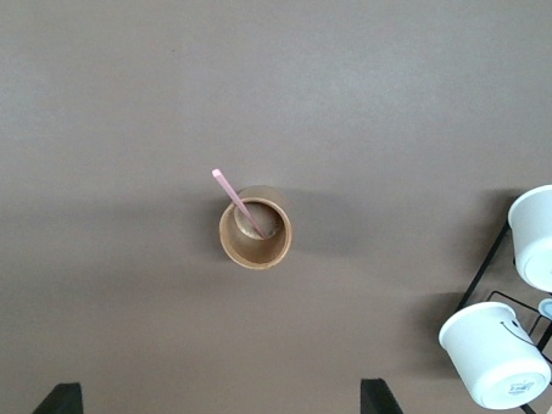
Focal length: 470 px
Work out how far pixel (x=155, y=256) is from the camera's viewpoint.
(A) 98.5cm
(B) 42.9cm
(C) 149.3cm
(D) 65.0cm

(D)

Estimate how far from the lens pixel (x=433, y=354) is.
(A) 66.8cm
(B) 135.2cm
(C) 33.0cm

(A)

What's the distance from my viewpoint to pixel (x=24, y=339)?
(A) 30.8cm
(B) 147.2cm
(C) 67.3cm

(C)

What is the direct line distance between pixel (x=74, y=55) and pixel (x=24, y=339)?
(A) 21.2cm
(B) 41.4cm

(B)

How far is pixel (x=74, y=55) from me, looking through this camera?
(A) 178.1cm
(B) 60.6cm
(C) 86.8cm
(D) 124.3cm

(B)

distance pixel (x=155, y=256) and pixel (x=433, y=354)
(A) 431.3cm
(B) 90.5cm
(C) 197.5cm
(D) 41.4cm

(D)

